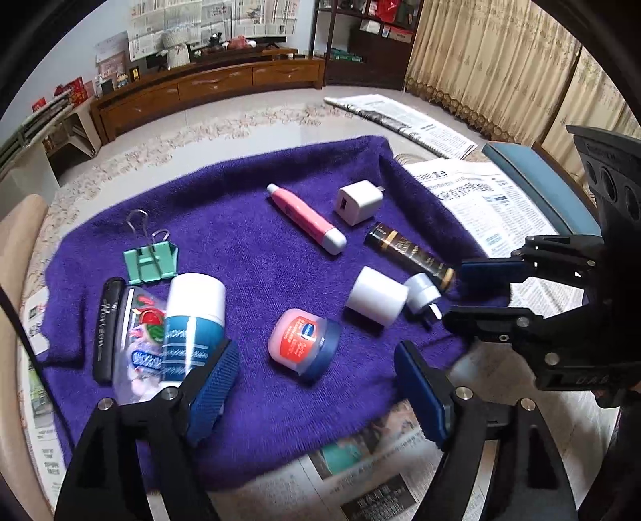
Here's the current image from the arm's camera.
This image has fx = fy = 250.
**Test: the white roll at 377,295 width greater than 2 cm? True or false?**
true

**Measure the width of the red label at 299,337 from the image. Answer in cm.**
1.6

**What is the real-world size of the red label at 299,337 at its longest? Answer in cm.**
2.4

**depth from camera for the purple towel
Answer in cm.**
18.3

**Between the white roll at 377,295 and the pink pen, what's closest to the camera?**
white roll

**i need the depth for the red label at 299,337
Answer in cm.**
12.7

